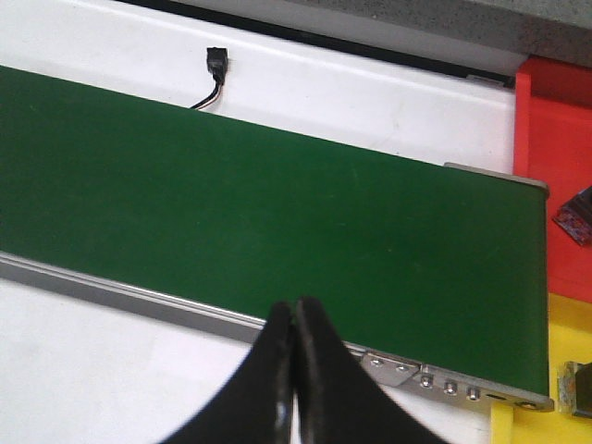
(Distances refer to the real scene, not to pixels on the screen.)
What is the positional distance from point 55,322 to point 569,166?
0.465m

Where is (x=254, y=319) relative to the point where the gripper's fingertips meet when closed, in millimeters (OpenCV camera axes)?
(-27, 36, 169)

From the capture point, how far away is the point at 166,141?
346mm

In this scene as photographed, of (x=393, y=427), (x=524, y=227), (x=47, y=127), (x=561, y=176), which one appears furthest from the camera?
(x=561, y=176)

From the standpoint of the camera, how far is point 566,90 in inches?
17.99

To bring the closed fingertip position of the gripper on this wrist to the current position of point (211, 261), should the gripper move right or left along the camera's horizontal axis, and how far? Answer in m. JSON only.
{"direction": "left", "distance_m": 0.057}

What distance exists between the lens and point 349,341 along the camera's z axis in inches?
11.02

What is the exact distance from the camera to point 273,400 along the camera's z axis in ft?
0.233

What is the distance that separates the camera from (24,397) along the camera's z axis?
0.318 metres

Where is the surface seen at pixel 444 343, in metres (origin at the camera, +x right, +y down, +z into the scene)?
(0.093, 0.081, 0.282)

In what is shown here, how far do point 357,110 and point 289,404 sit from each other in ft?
1.342

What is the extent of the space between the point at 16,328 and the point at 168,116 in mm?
195

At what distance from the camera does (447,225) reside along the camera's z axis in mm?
321

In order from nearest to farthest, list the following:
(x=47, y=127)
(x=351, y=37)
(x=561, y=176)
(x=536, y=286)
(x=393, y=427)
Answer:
(x=393, y=427) < (x=536, y=286) < (x=47, y=127) < (x=561, y=176) < (x=351, y=37)

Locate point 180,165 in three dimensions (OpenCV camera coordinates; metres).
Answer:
(-0.083, -0.034, 0.336)

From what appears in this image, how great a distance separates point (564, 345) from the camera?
352mm

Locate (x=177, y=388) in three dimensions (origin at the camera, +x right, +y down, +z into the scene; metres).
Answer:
(-0.083, 0.127, 0.327)

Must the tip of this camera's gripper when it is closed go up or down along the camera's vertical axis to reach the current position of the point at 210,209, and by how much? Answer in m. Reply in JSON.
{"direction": "up", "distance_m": 0.033}

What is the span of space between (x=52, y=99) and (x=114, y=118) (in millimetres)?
54

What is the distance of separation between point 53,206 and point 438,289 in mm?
266

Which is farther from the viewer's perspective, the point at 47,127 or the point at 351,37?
the point at 351,37

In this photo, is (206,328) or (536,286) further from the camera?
(206,328)

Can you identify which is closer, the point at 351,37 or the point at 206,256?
the point at 206,256

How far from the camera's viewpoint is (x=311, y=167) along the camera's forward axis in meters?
0.339

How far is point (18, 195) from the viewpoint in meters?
0.317

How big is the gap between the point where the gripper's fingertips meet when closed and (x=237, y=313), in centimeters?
17.6

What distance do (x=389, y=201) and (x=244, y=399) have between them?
0.889 ft
